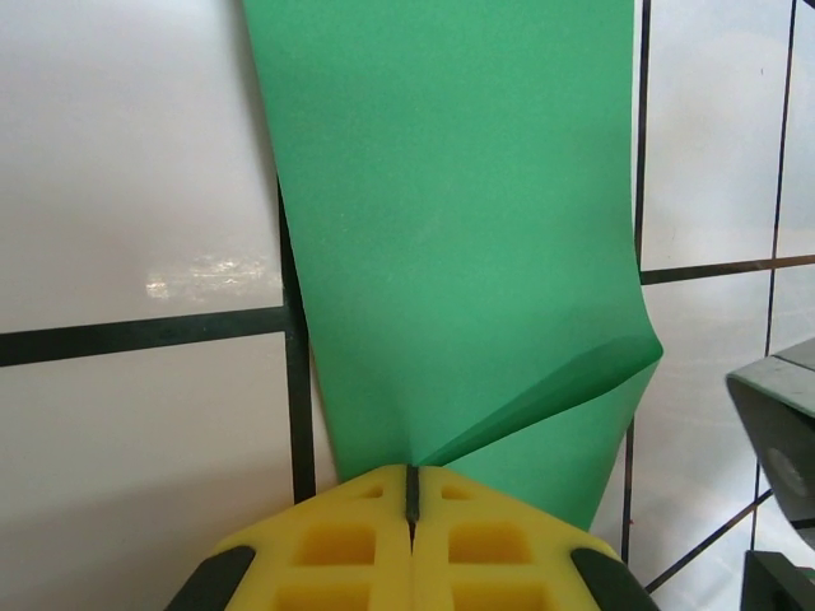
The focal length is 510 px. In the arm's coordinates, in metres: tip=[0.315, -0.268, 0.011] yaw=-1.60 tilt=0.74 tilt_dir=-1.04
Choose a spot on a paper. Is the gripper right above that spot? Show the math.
Paper: pixel (446, 217)
Where the gripper would land: (402, 486)
Error right in the picture ≈ 0.010 m
Error up in the picture ≈ 0.051 m
Picture right, in the arm's axes = (cos(yaw), sin(yaw)) = (cos(-1.60), sin(-1.60)) = (-0.029, -1.000)
Picture up, in the arm's axes = (-sin(yaw), cos(yaw)) = (1.000, -0.029)
Move = error right × picture right + error up × picture up = 0.010 × (-0.029, -1.000) + 0.051 × (1.000, -0.029) = (0.051, -0.011) m
Goal = tip + move = (0.315, -0.268) + (0.051, -0.011) = (0.366, -0.279) m
Distance to move = √(0.051² + (-0.011)²) = 0.052 m
Lined up (within 0.02 m)? 0.052 ≥ 0.02, so no
